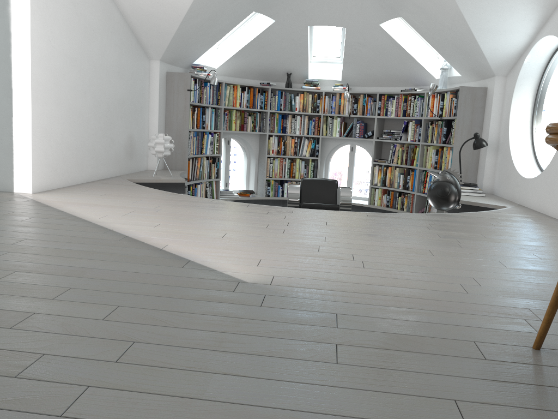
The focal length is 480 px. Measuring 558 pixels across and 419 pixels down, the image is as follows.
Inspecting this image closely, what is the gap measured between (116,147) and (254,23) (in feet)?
9.86

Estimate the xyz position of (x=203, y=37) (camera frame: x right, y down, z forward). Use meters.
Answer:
(-1.02, -2.12, 6.51)

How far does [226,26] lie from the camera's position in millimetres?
6595

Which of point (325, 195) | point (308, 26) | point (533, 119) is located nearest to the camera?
point (533, 119)

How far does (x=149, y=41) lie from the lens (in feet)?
19.8

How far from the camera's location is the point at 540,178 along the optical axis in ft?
15.9

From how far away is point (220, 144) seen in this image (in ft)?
25.2

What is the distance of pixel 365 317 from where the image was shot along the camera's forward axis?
1.78 metres

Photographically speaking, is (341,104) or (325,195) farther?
(341,104)

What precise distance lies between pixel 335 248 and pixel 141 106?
4341mm

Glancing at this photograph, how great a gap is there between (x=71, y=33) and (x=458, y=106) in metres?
4.71

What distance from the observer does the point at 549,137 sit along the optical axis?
1.35m

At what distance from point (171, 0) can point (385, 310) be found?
450 cm

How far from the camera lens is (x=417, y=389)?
1292 mm

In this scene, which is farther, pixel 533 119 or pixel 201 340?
pixel 533 119

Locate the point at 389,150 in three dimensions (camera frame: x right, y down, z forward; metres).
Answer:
(1.89, -0.75, 8.21)

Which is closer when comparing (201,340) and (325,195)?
(201,340)

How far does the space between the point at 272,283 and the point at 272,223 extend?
1.33 m

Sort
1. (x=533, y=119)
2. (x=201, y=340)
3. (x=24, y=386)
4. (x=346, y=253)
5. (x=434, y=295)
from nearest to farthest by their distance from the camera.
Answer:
(x=24, y=386)
(x=201, y=340)
(x=434, y=295)
(x=346, y=253)
(x=533, y=119)

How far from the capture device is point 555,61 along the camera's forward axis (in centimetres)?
1674

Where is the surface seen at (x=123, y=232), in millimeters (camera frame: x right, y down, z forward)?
(-934, 223, 2900)

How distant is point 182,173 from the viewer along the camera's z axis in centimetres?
667

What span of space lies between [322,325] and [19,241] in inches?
69.1
